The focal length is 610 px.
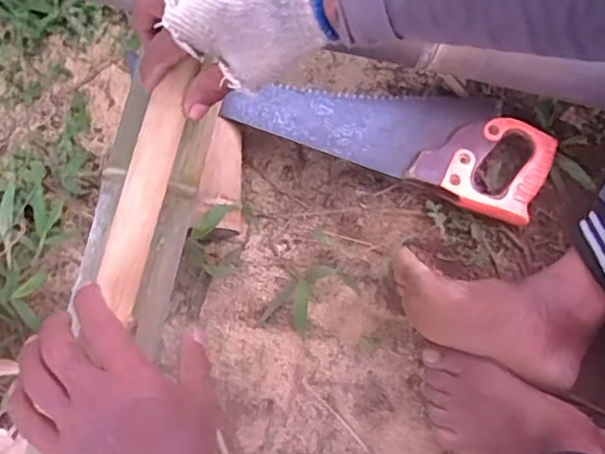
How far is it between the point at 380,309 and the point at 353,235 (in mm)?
87

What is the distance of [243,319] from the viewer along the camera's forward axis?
0.653 metres

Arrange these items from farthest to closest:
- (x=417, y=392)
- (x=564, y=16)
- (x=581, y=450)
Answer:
1. (x=417, y=392)
2. (x=581, y=450)
3. (x=564, y=16)

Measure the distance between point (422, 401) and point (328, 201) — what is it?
0.775 feet

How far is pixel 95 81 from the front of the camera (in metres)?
0.716

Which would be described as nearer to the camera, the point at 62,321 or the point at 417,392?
the point at 62,321

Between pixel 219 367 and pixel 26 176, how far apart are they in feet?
0.982

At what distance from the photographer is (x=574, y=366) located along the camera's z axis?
1.973 feet

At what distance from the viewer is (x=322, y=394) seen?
632 millimetres

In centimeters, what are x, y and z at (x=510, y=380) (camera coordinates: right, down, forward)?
(20.5, 15.1, 59.7)

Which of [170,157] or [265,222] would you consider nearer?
[170,157]

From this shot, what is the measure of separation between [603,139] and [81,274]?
0.585 meters

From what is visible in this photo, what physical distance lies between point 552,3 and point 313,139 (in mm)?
328

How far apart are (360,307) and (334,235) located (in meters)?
0.084

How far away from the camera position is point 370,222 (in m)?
0.679

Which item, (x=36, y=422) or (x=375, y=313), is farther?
(x=375, y=313)

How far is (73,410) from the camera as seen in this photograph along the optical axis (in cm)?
37.7

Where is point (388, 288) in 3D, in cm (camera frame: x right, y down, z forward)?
(9.2, 6.6, 65.4)

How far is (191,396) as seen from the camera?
1.299 feet

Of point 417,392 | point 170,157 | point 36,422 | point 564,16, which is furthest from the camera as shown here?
point 417,392

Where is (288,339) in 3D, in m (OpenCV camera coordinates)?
(-0.015, 0.120, 0.649)

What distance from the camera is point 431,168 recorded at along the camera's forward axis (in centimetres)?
64.9

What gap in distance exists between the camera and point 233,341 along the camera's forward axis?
646 mm
